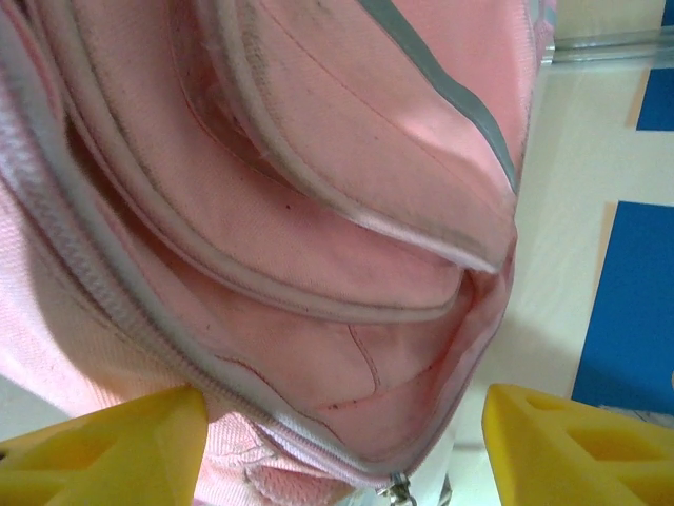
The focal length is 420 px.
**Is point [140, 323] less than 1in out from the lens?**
Nope.

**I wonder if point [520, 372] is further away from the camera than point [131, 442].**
Yep.

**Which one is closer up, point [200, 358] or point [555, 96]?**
Point [200, 358].

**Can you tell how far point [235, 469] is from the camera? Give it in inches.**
4.4in.

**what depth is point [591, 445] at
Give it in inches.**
2.8in.

